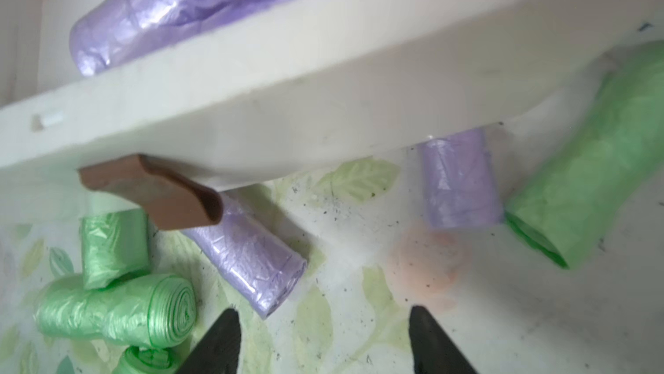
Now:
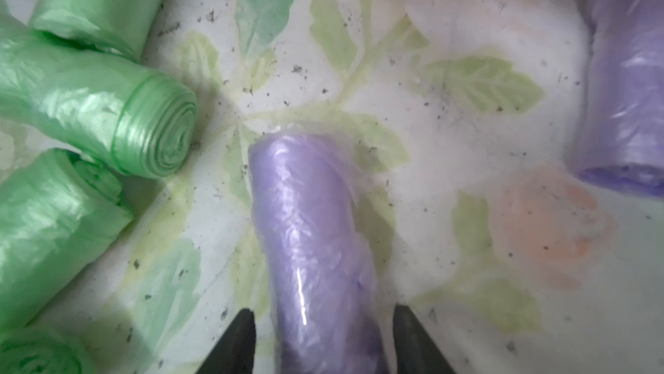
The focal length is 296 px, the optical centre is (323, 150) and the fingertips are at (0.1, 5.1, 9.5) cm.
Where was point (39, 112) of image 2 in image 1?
[108, 337]
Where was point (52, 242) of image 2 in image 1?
out of view
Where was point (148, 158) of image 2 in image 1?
[171, 336]
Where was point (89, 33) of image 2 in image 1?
[114, 277]
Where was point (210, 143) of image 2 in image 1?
[207, 298]
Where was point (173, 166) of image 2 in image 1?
[188, 329]
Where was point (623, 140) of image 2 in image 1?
[435, 210]
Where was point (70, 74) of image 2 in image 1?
[114, 310]
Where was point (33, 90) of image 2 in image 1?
[100, 326]
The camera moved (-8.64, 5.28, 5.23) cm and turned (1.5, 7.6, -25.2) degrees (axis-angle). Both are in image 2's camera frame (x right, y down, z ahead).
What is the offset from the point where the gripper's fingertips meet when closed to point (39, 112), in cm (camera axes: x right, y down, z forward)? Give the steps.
In image 1: (108, 337)
Lens distortion: small, but non-square pixels can throw off triangulation
Depth by eye ≈ 10.5 cm
Right of the camera = (x - centre x) * depth / focal length = (39 - 323) * 10.5 / 296 = -10.1 cm
Down from the camera = (y - centre y) * depth / focal length = (112 - 150) * 10.5 / 296 = -1.3 cm
From the fingertips = (right, down, depth) - fingertips = (-10.1, -1.3, 10.5) - (0.1, 5.1, 9.5) = (-10.2, -6.4, 1.0) cm
Would the fingertips close on that exact spot? no
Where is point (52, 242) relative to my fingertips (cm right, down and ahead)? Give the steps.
In image 1: out of view, so can't triangulate
Depth by eye ≈ 9.6 cm
Right of the camera ≈ -8.8 cm
Down from the camera ≈ 2.8 cm
From the fingertips = (right, down, depth) - fingertips = (-8.8, 2.8, 9.6) - (0.1, 5.1, 9.5) = (-8.9, -2.3, 0.1) cm
Would the fingertips close on that exact spot? no
